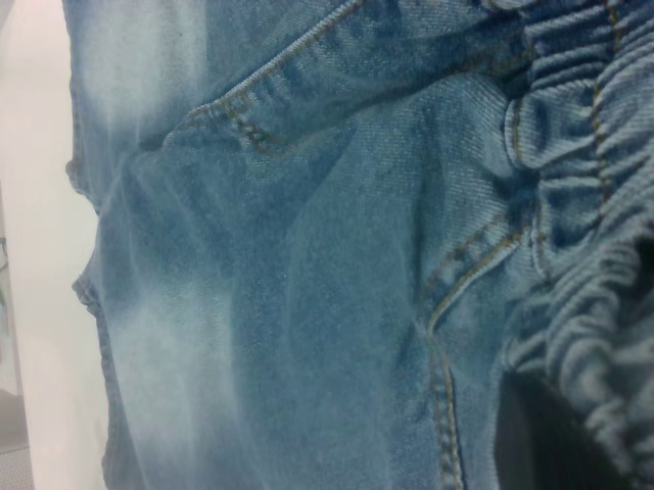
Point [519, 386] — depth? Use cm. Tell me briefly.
Point [519, 386] appears at a camera distance of 11.6cm.

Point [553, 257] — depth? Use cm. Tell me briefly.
Point [553, 257] appears at a camera distance of 17.4cm.

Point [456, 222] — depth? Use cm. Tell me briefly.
Point [456, 222] appears at a camera distance of 20.2cm.

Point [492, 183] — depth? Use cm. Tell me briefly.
Point [492, 183] appears at a camera distance of 19.0cm.

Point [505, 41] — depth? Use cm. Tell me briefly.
Point [505, 41] appears at a camera distance of 18.3cm.

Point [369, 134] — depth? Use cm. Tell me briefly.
Point [369, 134] appears at a camera distance of 22.4cm.

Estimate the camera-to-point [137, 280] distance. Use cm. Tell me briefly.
The range from the camera to point [137, 280] is 38.6cm.

